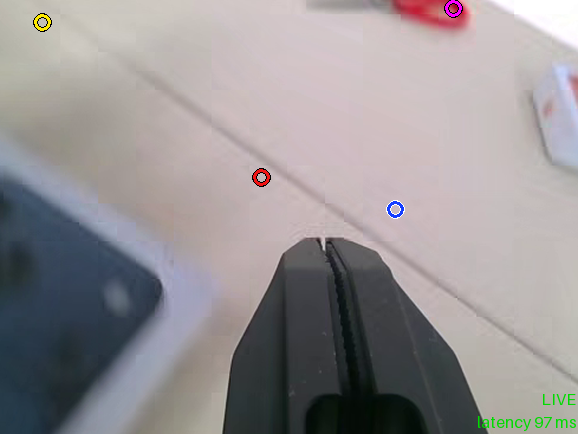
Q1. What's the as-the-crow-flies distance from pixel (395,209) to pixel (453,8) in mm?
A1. 275 millimetres

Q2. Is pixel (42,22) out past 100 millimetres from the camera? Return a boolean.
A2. true

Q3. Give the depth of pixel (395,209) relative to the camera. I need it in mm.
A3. 261 millimetres

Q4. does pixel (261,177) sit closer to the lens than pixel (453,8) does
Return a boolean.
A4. true

